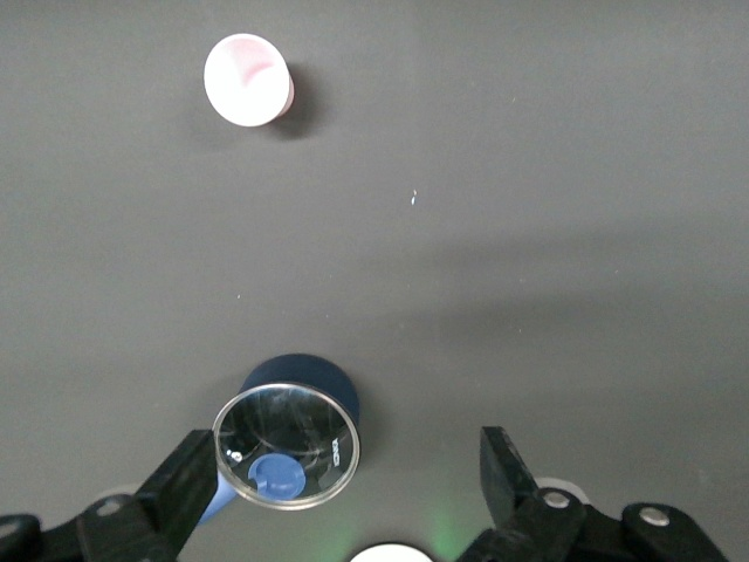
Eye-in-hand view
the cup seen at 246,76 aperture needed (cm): 7.6
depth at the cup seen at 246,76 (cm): 44.1
